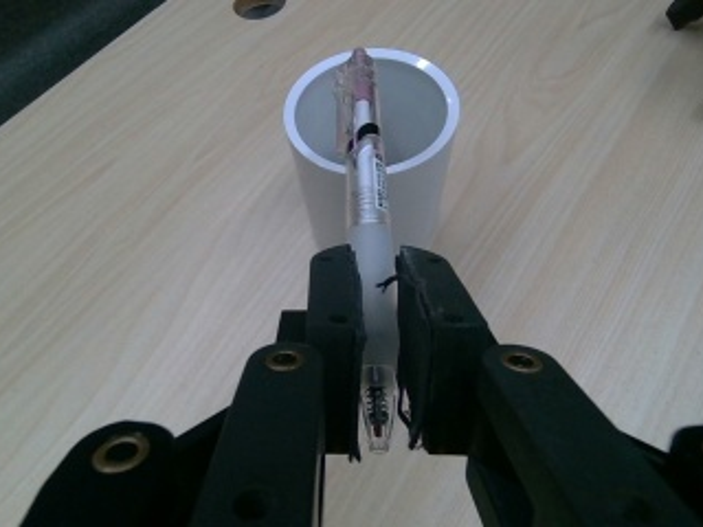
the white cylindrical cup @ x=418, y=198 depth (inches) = 9.5
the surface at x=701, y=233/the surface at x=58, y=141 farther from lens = surface at x=58, y=141
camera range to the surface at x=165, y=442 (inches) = 2.3
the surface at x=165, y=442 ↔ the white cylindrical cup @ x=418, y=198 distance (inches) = 7.8
